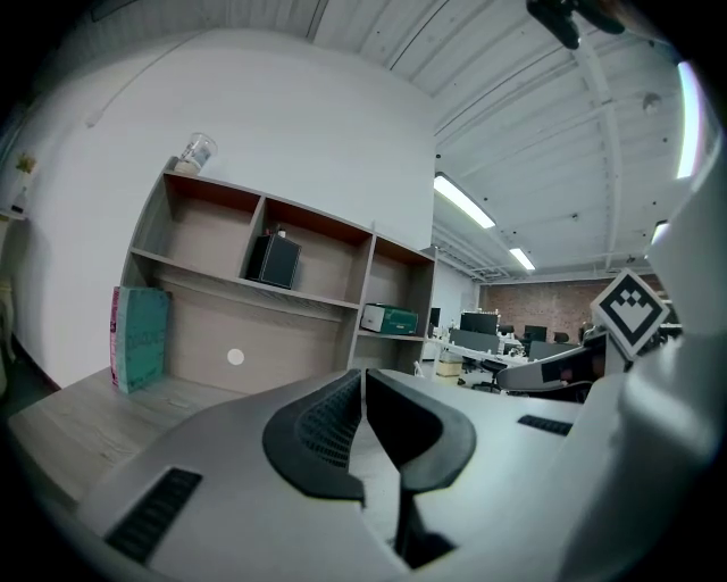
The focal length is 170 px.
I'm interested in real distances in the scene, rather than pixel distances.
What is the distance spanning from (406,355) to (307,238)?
1.713 feet

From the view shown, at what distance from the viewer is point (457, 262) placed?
4076 mm

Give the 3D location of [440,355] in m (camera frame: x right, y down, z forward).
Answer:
(1.304, 1.128, 2.650)

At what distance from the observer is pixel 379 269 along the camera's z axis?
617 mm

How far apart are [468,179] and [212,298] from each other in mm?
2635

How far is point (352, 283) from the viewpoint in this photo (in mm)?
523

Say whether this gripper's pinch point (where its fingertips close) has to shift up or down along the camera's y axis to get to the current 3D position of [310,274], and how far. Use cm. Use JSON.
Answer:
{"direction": "up", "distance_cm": 9.7}

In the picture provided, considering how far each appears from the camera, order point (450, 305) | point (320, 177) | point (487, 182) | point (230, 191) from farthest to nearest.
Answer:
point (450, 305), point (487, 182), point (320, 177), point (230, 191)

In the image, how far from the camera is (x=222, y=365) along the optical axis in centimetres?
39.0

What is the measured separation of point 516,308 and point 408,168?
16.895 ft

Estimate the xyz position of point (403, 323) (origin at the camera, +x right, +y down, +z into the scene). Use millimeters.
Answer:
(120, 103, 492)

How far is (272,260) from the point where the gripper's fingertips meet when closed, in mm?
345

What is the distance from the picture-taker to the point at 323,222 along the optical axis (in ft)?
1.47

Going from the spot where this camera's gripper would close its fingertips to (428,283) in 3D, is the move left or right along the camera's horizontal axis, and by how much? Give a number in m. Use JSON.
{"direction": "right", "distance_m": 0.219}

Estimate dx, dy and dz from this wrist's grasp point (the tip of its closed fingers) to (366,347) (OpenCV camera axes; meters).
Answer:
(0.004, 0.154, 0.476)

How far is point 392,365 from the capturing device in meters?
0.63

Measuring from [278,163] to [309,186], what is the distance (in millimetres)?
138

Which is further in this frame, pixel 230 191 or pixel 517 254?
pixel 517 254

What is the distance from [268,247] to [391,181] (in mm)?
584

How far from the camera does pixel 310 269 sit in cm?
51.8

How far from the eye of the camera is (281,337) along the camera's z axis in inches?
18.57

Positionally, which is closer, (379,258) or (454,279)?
(379,258)

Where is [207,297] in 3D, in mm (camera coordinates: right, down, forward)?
(-435, 24, 383)

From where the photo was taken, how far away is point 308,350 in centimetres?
50.5

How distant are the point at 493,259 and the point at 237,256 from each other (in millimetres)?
4715

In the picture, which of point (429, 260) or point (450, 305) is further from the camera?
point (450, 305)

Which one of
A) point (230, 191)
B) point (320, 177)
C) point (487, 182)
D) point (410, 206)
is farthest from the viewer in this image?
point (487, 182)
